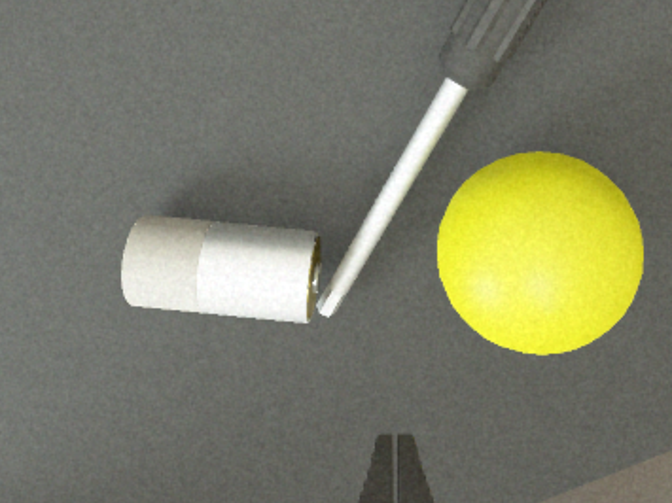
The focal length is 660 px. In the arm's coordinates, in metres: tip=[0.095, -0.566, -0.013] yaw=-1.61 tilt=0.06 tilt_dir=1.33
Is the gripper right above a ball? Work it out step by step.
Ball: at (540, 252)
Going straight down, the gripper lands at: (409, 231)
Gap right in the picture ≈ 0.030 m
Gap up in the picture ≈ 0.025 m (as if seen from straight overhead; perspective puts the point's pixel below the landing spot)
Picture right, in the arm's axes = (cos(yaw), sin(yaw)) = (cos(-1.61), sin(-1.61)) = (-0.039, -0.999)
Picture up, in the arm's axes = (-sin(yaw), cos(yaw)) = (0.999, -0.039)
Move = gap right × picture right + gap up × picture up = 0.030 × (-0.039, -0.999) + 0.025 × (0.999, -0.039) = (0.024, -0.031) m
Target = tip + move = (0.095, -0.566) + (0.024, -0.031) = (0.119, -0.597) m
Distance to move = √(0.024² + (-0.031)²) = 0.039 m
Lined up (within 0.02 m)? 0.039 ≥ 0.02, so no
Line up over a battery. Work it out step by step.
Battery: at (222, 267)
Going straight down, the gripper lands at: (409, 231)
Gap right in the picture ≈ -0.048 m
Gap up in the picture ≈ 0.003 m
Picture right, in the arm's axes = (cos(yaw), sin(yaw)) = (cos(-1.61), sin(-1.61)) = (-0.039, -0.999)
Picture up, in the arm's axes = (-sin(yaw), cos(yaw)) = (0.999, -0.039)
Move = gap right × picture right + gap up × picture up = -0.048 × (-0.039, -0.999) + 0.003 × (0.999, -0.039) = (0.005, 0.048) m
Target = tip + move = (0.095, -0.566) + (0.005, 0.048) = (0.100, -0.518) m
Distance to move = √(0.005² + 0.048²) = 0.048 m
Already lined up (within 0.02 m)? 0.048 ≥ 0.02, so no
